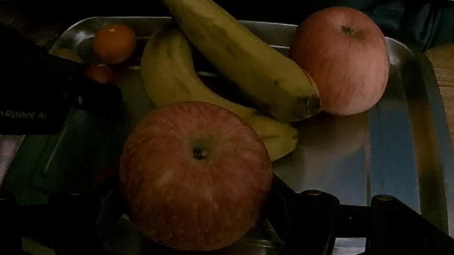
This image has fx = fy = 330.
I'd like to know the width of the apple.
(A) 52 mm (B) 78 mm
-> (A) 52 mm
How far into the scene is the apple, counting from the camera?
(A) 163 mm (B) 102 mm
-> (B) 102 mm
